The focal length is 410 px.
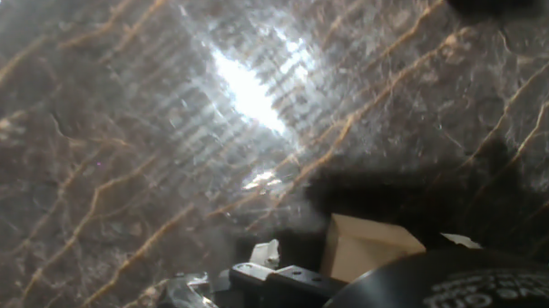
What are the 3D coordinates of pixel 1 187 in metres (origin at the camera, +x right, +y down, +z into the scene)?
(-0.180, 0.022, 0.275)

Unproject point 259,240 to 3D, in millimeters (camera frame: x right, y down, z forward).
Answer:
(-10, 57, 273)

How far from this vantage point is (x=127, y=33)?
271 mm

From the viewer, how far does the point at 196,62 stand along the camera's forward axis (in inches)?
10.65

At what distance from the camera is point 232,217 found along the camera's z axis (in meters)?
0.273

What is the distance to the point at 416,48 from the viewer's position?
268mm

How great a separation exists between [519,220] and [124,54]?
0.282 metres

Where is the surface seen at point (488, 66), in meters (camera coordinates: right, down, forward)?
(0.140, -0.057, 0.267)

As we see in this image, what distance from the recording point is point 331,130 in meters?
0.270

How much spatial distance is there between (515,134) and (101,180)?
27.4 cm

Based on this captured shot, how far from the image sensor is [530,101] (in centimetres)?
26.7

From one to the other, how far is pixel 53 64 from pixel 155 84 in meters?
0.068

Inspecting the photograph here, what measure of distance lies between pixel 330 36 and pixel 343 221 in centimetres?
12.0

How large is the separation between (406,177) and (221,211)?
0.125 metres

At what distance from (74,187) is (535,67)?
31.3 centimetres

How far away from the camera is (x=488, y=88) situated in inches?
10.52

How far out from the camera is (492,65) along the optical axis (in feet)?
0.875

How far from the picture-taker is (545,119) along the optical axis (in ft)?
0.875
